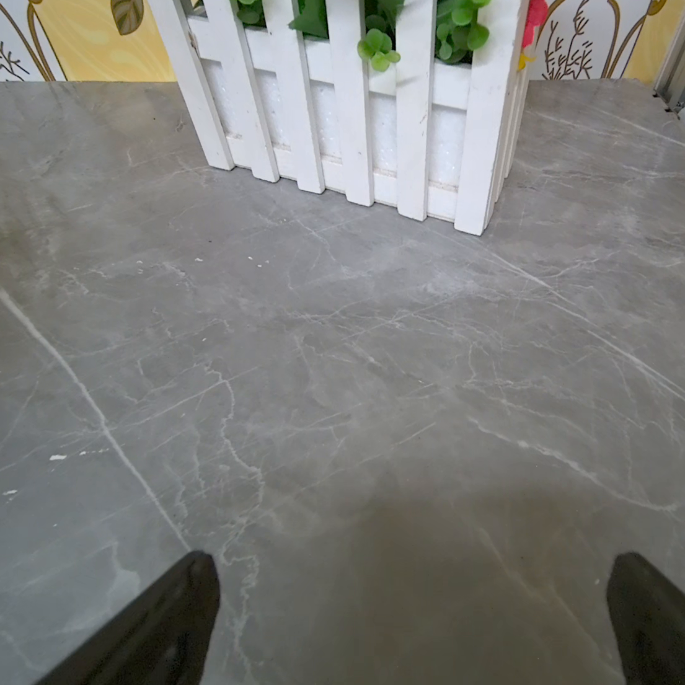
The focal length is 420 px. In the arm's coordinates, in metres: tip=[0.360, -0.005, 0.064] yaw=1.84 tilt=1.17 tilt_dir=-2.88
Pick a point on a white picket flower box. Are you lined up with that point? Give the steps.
White picket flower box: at (353, 136)
Spot straight below the gripper: (402, 622)
Gap right in the picture ≈ -0.031 m
Gap up in the picture ≈ 0.219 m
Picture right, in the arm's axes = (cos(yaw), sin(yaw)) = (cos(1.84), sin(1.84)) = (-0.266, 0.964)
Picture up, in the arm's axes = (-sin(yaw), cos(yaw)) = (-0.964, -0.266)
Move = gap right × picture right + gap up × picture up = -0.031 × (-0.266, 0.964) + 0.219 × (-0.964, -0.266) = (-0.203, -0.088) m
Target = tip + move = (0.360, -0.005) + (-0.203, -0.088) = (0.157, -0.093) m
Distance to move = √((-0.203)² + (-0.088)²) = 0.221 m
Lined up (within 0.02 m)? 0.221 ≥ 0.02, so no
